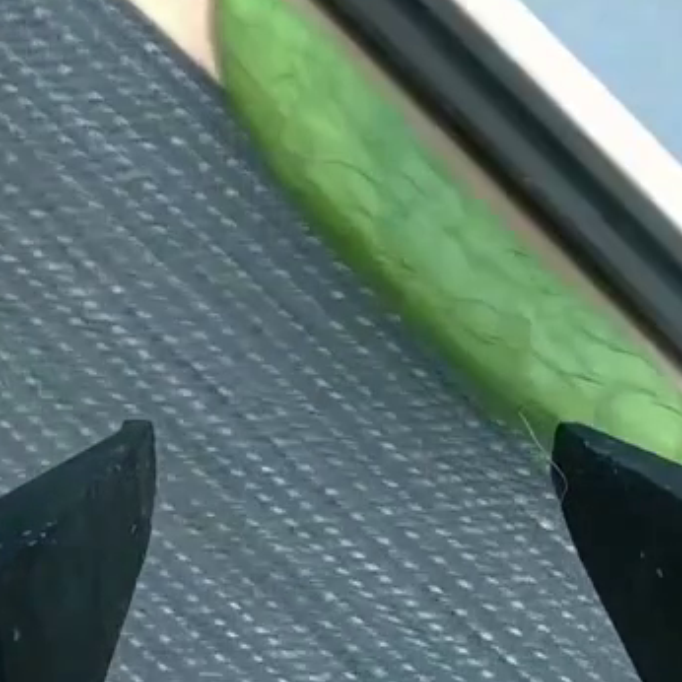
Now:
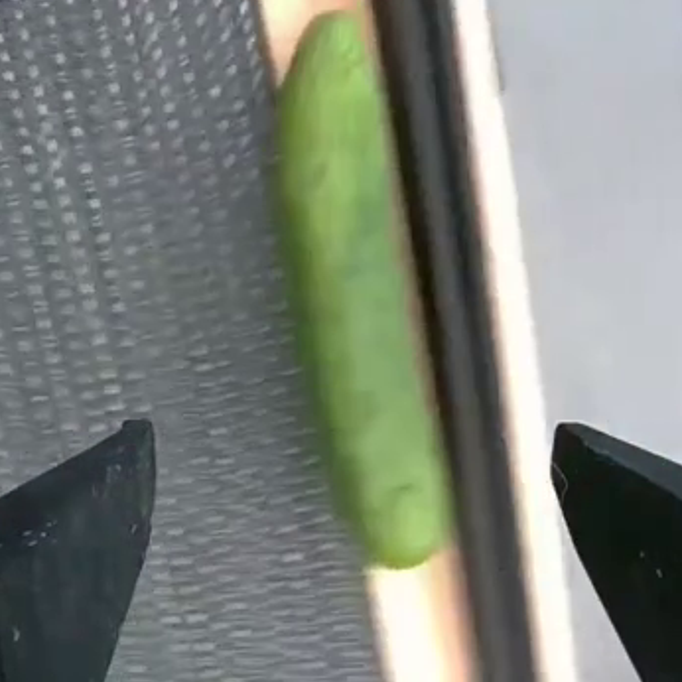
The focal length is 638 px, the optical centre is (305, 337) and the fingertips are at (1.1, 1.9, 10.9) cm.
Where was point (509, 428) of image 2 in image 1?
out of view
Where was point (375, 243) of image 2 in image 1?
[410, 172]
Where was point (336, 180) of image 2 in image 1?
[325, 136]
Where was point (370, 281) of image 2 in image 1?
[429, 213]
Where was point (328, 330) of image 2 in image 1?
[414, 285]
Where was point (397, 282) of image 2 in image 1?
[461, 195]
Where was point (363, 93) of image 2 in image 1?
[298, 38]
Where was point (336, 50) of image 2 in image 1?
[241, 13]
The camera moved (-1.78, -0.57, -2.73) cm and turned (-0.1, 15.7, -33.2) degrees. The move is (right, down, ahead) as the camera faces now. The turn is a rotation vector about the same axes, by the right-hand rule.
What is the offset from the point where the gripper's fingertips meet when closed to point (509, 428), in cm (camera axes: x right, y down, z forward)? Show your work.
In image 1: out of view, so can't triangulate
Estimated depth: about 23.1 cm
Right of the camera = (x - centre x) * depth / focal length = (509 - 305) * 23.1 / 638 = 7.4 cm
Down from the camera = (y - centre y) * depth / focal length = (428 - 337) * 23.1 / 638 = 3.3 cm
Offset = (right, down, depth) - fingertips = (7.4, 3.3, 23.1) - (1.1, 1.9, 10.9) = (6.3, 1.4, 12.2) cm
Between the fingers? no
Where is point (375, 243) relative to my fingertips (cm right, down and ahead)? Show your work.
In image 1: (410, 172)
Lens distortion: small
Corrected for the turn = (410, 172) rotated by (0.1, -15.7, 33.2) degrees = (315, 209)
Shift in x = 315 - 375 = -60 px
Pixels from centre = 315 - 305 = 10 px
Depth = (focal length * move right - pixels from centre * move ahead) / shift = (638 * (-1.78) - 10 * (-2.73)) / (-60) = (-1135.64 - (-27.3)) / (-60) = -1108.34 / (-60) = 18.5 cm
Right of the camera = (x - centre x) * depth / focal length = (375 - 305) * 18.5 / 638 = 2.0 cm
Down from the camera = (y - centre y) * depth / focal length = (243 - 337) * 18.5 / 638 = -2.7 cm
Offset = (right, down, depth) - fingertips = (2.0, -2.7, 18.5) - (1.1, 1.9, 10.9) = (0.9, -4.6, 7.6) cm
Between the fingers? no
